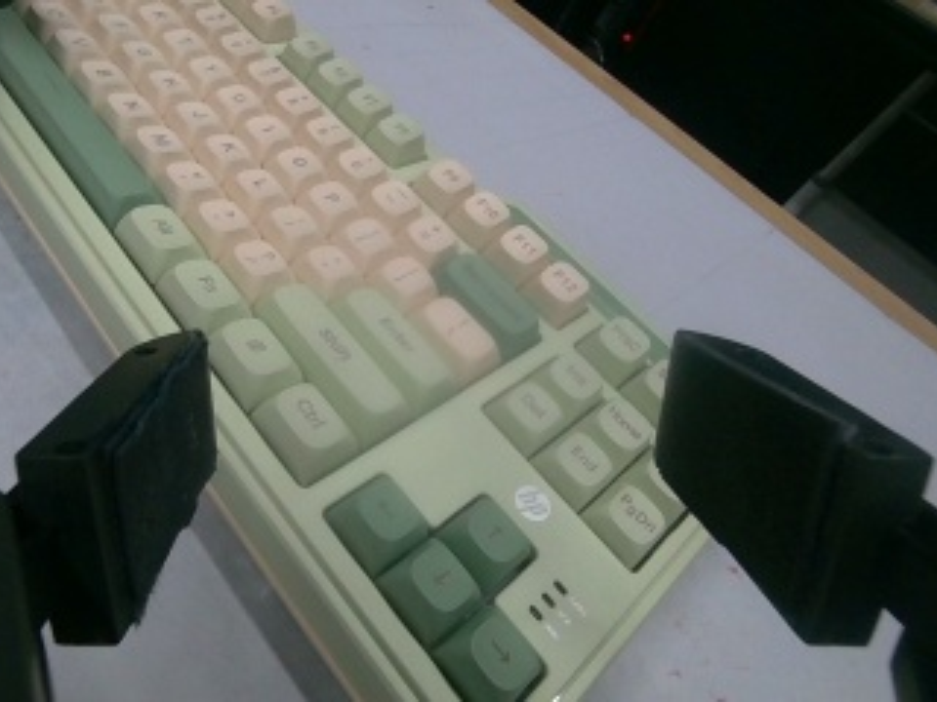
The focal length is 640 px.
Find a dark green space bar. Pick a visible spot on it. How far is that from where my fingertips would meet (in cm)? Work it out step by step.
Where the fingertips would meet: at (435, 387), depth ~ 11.2 cm
Dark green space bar: at (103, 171), depth ~ 18.4 cm
Forward = object depth - fingertip depth = 18.4 - 11.2 = 7.2 cm
Right of the fingertips ~ -9.1 cm
Down from the fingertips ~ -5.9 cm
Straight-line distance = sqrt(forward**2 + right**2 + down**2) = sqrt(7.2**2 + (-9.1)**2 + (-5.9)**2) = 13.0 cm
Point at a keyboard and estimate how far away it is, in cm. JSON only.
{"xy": [250, 212], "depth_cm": 19.7}
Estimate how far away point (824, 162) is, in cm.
141.4
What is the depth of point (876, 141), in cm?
132.8
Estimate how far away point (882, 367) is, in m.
0.33
